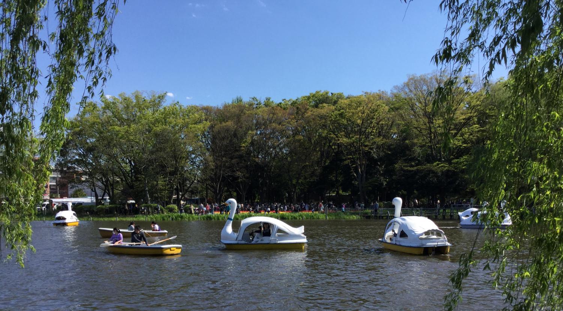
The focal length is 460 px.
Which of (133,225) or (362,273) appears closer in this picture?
(362,273)

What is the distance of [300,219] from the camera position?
5050 cm

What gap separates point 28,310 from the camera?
13.0m

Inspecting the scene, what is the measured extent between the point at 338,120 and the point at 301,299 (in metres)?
46.5

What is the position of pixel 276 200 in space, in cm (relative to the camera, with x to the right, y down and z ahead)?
(-81, 727, 7419)

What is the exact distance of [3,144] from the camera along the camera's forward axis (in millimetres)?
7953

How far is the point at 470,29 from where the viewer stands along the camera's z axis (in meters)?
6.55

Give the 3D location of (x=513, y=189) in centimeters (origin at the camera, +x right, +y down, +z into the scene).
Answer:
(339, 50, 675)

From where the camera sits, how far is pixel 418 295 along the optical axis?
14398mm

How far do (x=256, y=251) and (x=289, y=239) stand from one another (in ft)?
6.23

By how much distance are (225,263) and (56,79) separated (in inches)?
540

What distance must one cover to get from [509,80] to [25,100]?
27.0 ft

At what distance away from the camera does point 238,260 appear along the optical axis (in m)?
21.6

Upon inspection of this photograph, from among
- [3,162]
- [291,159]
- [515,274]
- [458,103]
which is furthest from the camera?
[291,159]

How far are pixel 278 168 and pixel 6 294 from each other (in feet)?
173

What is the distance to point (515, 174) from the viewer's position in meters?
6.77

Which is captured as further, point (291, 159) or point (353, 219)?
point (291, 159)

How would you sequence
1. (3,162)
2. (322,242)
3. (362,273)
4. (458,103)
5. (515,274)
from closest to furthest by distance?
(515,274), (3,162), (362,273), (322,242), (458,103)

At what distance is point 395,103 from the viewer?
61812 millimetres

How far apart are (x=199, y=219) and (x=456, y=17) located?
153 ft

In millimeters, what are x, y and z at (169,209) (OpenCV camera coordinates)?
(-13503, 6470, 55438)

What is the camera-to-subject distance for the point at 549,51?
625 cm

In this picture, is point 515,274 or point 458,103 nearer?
point 515,274
